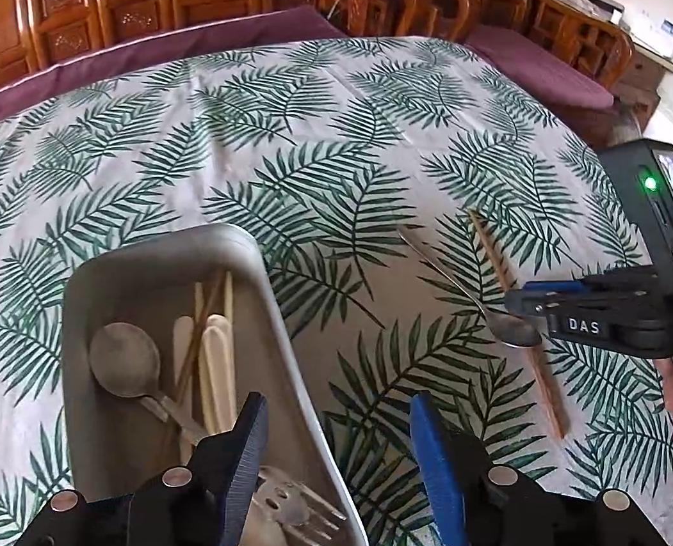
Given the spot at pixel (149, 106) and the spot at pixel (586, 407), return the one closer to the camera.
The spot at pixel (586, 407)
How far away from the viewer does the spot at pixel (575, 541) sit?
5.8 centimetres
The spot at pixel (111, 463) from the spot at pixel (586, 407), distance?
31.2 centimetres
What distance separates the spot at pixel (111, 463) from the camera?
17.4 centimetres
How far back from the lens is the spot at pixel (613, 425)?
22.2 centimetres
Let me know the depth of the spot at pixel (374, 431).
21.6 centimetres
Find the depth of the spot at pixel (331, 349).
24.6 centimetres
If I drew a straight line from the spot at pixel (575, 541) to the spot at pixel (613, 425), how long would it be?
23.2 centimetres
